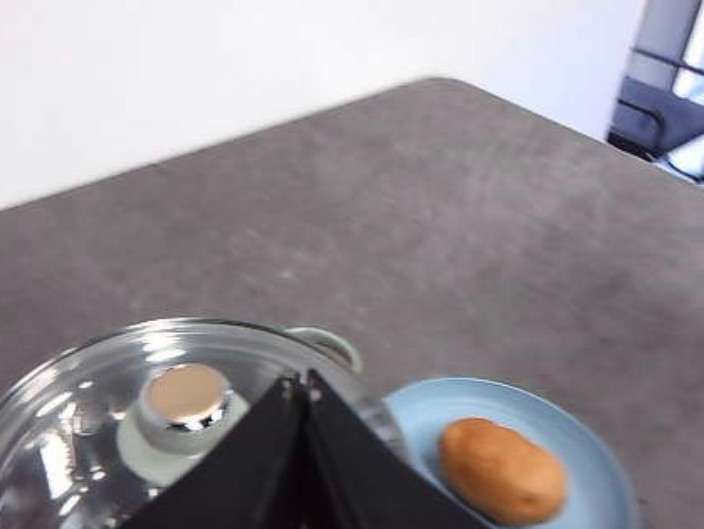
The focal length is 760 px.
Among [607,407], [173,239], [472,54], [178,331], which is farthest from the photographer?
[472,54]

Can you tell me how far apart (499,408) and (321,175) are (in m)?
0.420

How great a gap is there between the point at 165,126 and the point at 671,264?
616 millimetres

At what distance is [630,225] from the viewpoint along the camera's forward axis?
2.999 ft

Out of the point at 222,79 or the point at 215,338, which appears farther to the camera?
the point at 222,79

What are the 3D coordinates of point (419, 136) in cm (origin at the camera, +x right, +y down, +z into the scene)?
(9.3, -17.9, 106.7)

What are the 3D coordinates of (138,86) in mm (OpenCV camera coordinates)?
(-255, -214, 895)

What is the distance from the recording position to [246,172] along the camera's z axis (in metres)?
0.947

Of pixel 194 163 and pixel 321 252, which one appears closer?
pixel 321 252

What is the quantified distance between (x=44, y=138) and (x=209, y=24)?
243 millimetres

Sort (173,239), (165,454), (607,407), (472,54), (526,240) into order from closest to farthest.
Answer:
1. (165,454)
2. (607,407)
3. (173,239)
4. (526,240)
5. (472,54)

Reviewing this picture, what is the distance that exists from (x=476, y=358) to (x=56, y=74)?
0.536 metres

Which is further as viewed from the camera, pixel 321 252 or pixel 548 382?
pixel 321 252

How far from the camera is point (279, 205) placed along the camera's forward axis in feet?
2.918

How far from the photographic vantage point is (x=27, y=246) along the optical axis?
78.2 cm

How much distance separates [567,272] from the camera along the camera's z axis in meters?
0.827

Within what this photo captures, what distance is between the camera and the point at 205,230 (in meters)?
0.833

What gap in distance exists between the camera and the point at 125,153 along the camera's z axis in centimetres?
93.1

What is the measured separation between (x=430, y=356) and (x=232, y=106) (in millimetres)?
489

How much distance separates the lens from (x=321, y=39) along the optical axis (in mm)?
1066

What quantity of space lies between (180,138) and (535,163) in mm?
469

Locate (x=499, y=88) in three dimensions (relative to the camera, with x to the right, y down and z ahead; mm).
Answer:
(276, -332, 1446)

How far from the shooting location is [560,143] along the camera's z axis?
42.47 inches
